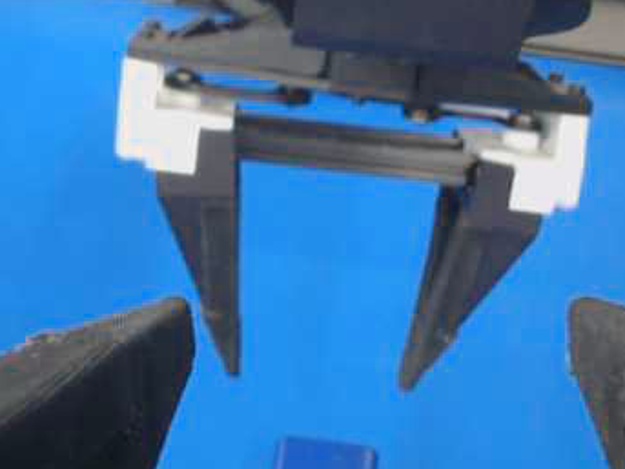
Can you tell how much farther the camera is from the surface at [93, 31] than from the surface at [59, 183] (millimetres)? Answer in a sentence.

It's 119 mm deeper.

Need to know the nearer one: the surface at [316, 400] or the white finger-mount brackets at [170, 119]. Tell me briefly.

The white finger-mount brackets at [170, 119].

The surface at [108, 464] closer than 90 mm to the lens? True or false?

false

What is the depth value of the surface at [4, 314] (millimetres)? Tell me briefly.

Around 546 mm.

